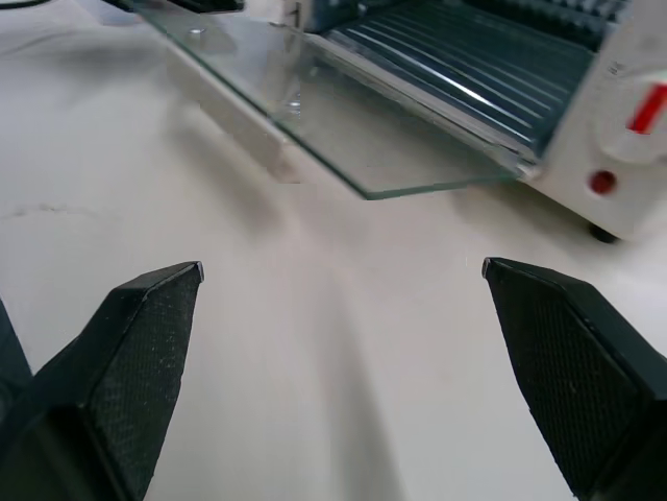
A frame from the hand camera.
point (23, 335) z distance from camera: 16.7 cm.
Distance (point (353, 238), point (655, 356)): 16.8 cm.
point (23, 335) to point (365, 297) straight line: 14.6 cm.
